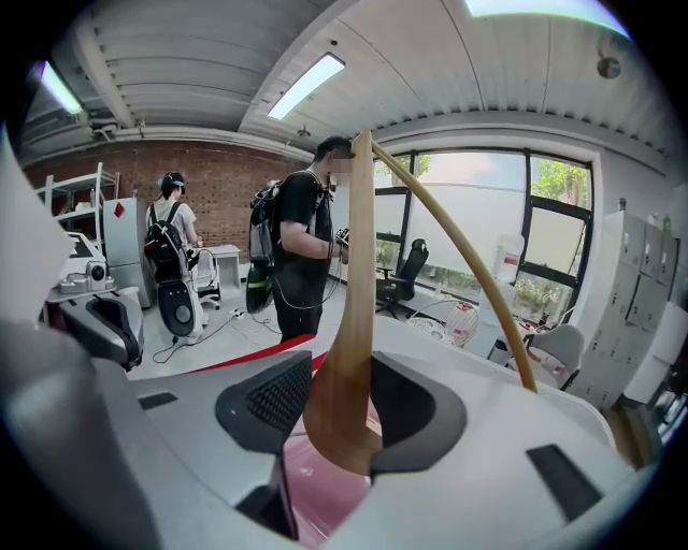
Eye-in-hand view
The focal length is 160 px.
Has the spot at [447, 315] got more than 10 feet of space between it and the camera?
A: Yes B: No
B: No
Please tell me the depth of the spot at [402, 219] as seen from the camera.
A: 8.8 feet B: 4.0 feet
A: 8.8 feet
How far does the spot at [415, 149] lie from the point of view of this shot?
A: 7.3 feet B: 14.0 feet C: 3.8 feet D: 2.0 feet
A: 7.3 feet
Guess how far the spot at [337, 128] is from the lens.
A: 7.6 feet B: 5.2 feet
A: 7.6 feet
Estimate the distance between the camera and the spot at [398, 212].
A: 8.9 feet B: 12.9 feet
A: 8.9 feet
